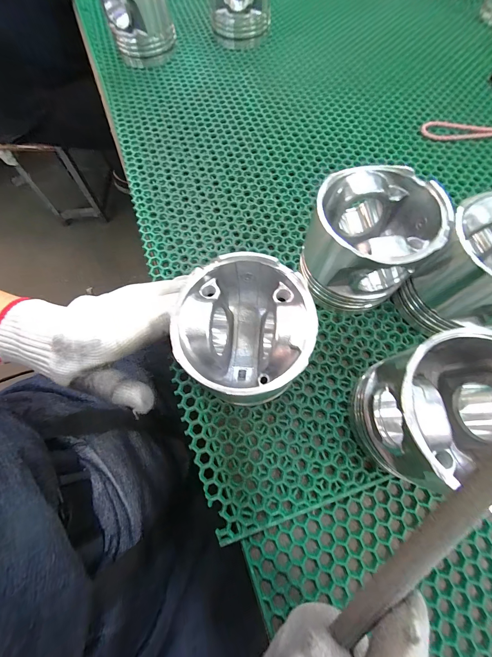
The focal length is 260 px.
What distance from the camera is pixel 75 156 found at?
115.2cm

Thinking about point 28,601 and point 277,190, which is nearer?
point 28,601

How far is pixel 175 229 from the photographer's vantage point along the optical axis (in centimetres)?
29.6

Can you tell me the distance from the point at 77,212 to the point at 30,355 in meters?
1.186

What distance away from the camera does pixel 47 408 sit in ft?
0.957

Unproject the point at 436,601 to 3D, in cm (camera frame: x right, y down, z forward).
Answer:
(13.2, 18.9, 17.9)

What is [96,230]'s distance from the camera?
3.799 feet

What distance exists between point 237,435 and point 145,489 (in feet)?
0.479

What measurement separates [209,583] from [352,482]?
257 mm

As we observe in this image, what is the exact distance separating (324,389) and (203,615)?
0.312 metres

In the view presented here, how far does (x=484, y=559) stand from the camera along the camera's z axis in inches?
7.32

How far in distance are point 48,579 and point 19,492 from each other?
5.4 cm

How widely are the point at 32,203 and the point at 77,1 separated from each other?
985 mm

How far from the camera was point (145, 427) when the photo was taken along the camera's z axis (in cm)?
33.0

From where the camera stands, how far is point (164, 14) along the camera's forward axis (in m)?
0.368

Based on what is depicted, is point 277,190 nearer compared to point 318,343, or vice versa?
point 318,343

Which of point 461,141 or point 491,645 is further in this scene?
point 461,141

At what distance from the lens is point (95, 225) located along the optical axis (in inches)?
45.24

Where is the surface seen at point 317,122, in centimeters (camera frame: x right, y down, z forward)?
(9.8, -28.1, 35.2)

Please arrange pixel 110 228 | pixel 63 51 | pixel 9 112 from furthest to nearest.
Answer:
1. pixel 110 228
2. pixel 9 112
3. pixel 63 51

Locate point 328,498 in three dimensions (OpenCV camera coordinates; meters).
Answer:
(0.064, 0.132, 0.200)

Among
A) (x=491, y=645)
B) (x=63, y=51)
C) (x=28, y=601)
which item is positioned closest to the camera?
(x=28, y=601)

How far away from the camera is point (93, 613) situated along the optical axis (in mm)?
199
